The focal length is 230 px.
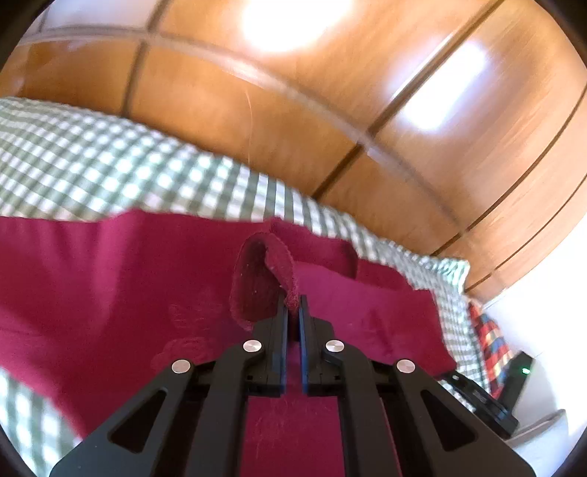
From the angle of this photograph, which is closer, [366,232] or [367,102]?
[367,102]

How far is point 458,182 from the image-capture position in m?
0.365

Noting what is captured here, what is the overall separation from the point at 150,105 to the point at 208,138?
120mm

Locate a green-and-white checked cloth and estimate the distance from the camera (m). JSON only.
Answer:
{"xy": [108, 172], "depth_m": 0.177}

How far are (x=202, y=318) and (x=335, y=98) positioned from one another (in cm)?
31.9

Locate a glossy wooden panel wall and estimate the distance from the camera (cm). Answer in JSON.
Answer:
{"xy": [330, 109], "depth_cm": 29.6}

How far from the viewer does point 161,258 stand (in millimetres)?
153

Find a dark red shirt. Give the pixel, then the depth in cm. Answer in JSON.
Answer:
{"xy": [126, 295], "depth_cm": 12.2}

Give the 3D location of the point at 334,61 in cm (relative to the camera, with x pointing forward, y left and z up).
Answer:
(24.2, -5.6, 24.4)

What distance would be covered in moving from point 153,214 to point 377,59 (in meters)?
0.336

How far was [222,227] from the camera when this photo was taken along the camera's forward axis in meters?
0.202

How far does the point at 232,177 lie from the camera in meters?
0.280

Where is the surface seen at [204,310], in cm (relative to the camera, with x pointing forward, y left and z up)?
(15.0, 6.4, -5.1)

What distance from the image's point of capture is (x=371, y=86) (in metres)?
0.265

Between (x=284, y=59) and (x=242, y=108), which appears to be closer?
(x=284, y=59)

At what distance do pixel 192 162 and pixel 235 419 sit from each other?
0.902ft

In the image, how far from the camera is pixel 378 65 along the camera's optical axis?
0.238 m

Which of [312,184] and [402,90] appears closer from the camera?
[402,90]

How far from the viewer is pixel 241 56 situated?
0.233m

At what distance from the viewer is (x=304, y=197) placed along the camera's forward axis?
0.352 meters
